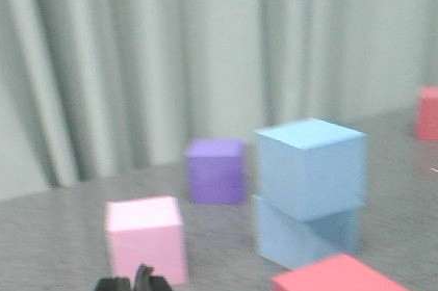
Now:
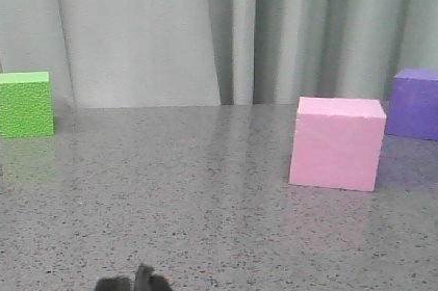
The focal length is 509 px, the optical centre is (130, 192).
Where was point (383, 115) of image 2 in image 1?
[176, 220]
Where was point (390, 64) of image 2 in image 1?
[187, 123]
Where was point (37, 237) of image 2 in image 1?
out of view
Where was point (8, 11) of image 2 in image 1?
out of view
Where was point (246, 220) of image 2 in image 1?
out of view
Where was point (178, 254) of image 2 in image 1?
out of view
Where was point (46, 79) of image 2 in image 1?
out of view
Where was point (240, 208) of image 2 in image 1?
out of view
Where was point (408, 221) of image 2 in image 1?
out of view
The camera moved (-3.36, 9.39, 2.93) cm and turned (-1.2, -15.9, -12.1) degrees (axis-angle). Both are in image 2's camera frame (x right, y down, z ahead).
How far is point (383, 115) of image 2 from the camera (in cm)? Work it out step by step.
Match in image 1: (176, 220)
Lens distortion: small
Without the rotation = (176, 220) rotated by (1.2, 15.9, 12.1) degrees = (318, 236)
Parallax in y = 236 - 115 = 121 px
Pixels from centre = 236 - 192 = 44 px
Depth = (focal length · move down - pixels from centre · move ahead) / parallax = (509 · 9.39 - 44 · 2.93) / 121 = (4779.51 - 128.92) / 121 = 4650.59 / 121 = 38.4 cm
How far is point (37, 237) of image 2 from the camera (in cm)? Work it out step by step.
Match in image 1: out of view, so can't triangulate
Depth ≈ 34.3 cm
